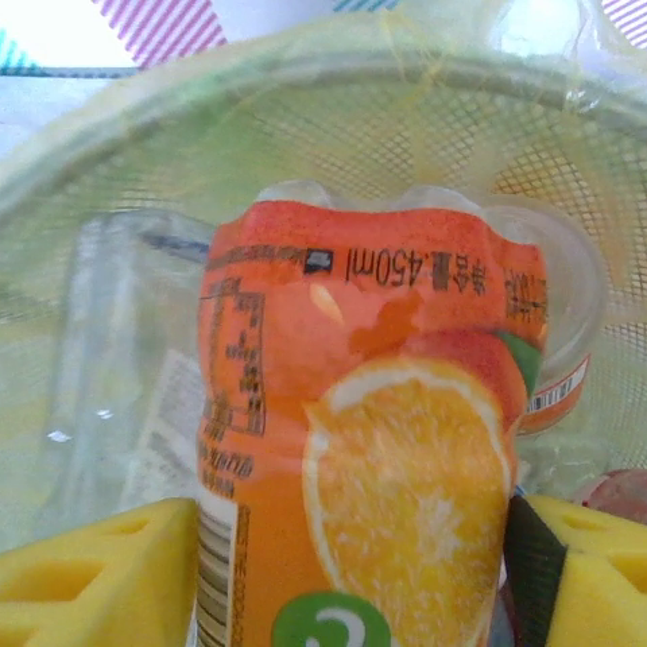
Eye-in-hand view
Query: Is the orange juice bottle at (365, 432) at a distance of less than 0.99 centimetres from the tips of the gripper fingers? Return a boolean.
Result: false
